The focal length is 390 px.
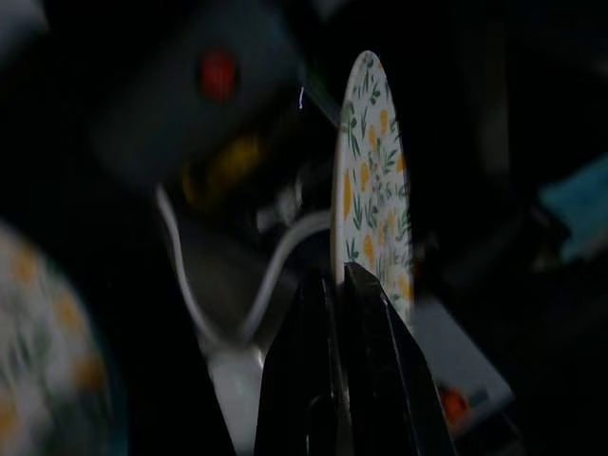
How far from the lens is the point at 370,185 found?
18.1 centimetres

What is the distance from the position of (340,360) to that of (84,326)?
175 mm

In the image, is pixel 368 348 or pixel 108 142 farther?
pixel 108 142

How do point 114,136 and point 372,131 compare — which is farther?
point 114,136

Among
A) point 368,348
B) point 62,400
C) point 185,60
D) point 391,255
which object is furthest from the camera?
point 185,60

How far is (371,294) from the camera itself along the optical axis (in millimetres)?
87

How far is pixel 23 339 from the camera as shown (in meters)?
0.179

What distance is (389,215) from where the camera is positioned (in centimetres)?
22.1

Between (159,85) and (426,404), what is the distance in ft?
1.315

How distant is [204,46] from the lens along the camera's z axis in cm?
37.4

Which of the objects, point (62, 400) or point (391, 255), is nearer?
point (62, 400)

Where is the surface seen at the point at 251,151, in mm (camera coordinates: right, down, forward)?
(-78, -108, 557)

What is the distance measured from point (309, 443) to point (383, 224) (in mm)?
155

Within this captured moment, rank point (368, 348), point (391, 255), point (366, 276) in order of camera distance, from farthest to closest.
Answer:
point (391, 255), point (366, 276), point (368, 348)

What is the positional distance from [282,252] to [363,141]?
34.8 cm

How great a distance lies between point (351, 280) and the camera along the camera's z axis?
94 mm

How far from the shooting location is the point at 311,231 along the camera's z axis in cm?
55.5

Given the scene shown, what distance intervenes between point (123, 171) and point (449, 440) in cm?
43.1

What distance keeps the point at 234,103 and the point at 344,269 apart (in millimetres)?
355

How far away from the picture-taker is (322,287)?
0.307ft

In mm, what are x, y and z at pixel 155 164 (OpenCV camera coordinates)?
(-167, -69, 431)

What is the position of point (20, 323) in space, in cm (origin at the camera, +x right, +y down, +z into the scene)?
(-13.4, 4.6, 18.3)

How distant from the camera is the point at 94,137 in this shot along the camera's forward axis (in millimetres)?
404
